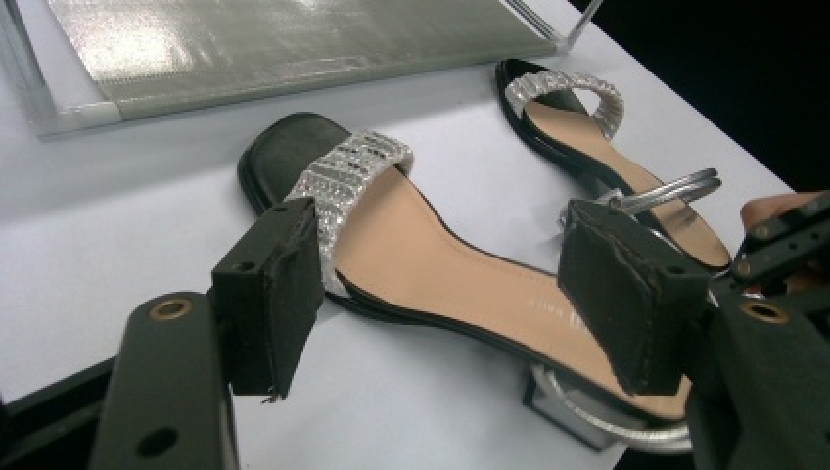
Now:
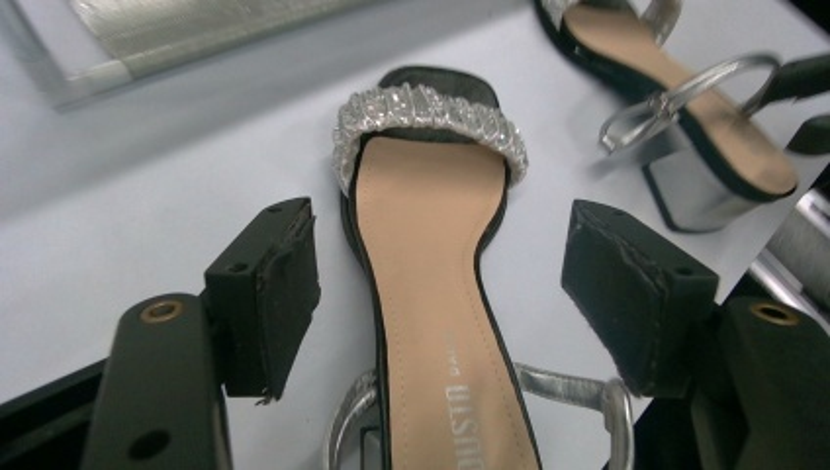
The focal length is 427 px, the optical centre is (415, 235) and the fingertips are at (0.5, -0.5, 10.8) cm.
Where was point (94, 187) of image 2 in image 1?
[62, 211]
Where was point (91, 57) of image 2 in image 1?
[85, 97]
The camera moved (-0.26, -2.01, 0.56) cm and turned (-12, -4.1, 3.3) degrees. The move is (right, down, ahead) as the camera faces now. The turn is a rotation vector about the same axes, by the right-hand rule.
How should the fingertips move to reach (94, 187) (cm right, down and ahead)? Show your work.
In image 1: (62, 211)
Lens distortion: small
Without the rotation = (62, 211) rotated by (12, 4.1, -3.3) degrees = (98, 142)
Shift in y = 142 − 187 = -45 px
Pixels from centre = 142 − 235 = -93 px
Depth = (focal length × move down − pixels from centre × move ahead) / shift = (427 × (-2.01) − (-93) × 0.56) / (-45) = (-858.27 − (-52.08)) / (-45) = -806.19 / (-45) = 17.9 cm
Right of the camera ≈ -13.6 cm
Down from the camera ≈ -2.1 cm
Offset = (right, down, depth) − fingertips = (-13.6, -2.1, 17.9) − (0.5, -0.5, 10.8) = (-14.1, -1.6, 7.1) cm
Between the fingers? no
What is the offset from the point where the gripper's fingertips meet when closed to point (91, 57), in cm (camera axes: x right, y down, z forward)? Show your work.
In image 1: (85, 97)
Lens distortion: small
Without the rotation = (85, 97) rotated by (12, 4.1, -3.3) degrees = (95, 20)
Shift in y = 20 − 57 = -37 px
Pixels from centre = 20 − 235 = -215 px
Depth = (focal length × move down − pixels from centre × move ahead) / shift = (427 × (-2.01) − (-215) × 0.56) / (-37) = (-858.27 − (-120.4)) / (-37) = -737.87 / (-37) = 19.9 cm
Right of the camera ≈ -15.3 cm
Down from the camera ≈ -8.4 cm
Offset = (right, down, depth) − fingertips = (-15.3, -8.4, 19.9) − (0.5, -0.5, 10.8) = (-15.8, -7.9, 9.1) cm
Between the fingers? no
